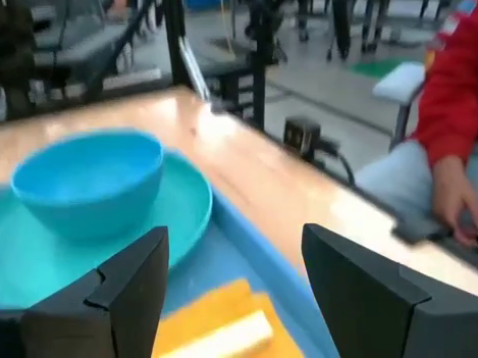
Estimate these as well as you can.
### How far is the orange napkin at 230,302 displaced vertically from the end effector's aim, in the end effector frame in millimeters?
Moving 118 mm down aligns it.

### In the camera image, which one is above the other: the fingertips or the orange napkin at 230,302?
In the camera image, the fingertips are above the orange napkin at 230,302.

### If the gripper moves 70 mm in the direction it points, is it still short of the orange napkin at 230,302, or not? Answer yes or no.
yes

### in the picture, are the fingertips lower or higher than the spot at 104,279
The fingertips are higher in the picture.

